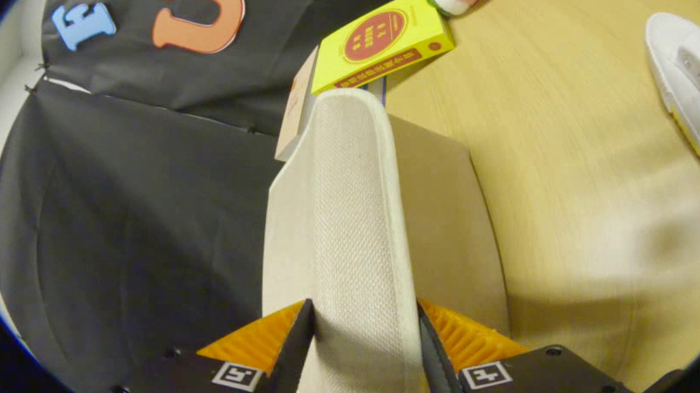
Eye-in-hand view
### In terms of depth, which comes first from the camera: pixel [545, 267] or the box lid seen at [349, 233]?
The box lid seen at [349, 233]

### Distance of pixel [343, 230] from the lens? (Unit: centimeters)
13.5 centimeters

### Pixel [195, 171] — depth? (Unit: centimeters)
88.9 centimeters

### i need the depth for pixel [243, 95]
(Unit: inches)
34.4 inches

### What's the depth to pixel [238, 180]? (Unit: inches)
38.2 inches

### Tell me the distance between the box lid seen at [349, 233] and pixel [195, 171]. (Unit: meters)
0.949 meters

